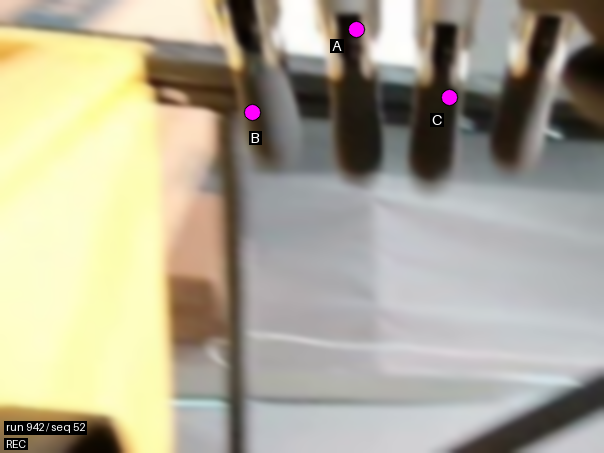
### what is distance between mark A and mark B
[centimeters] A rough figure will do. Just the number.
4

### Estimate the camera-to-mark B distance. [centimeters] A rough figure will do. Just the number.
16

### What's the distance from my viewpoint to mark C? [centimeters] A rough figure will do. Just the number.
16

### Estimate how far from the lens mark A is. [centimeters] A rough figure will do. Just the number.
15

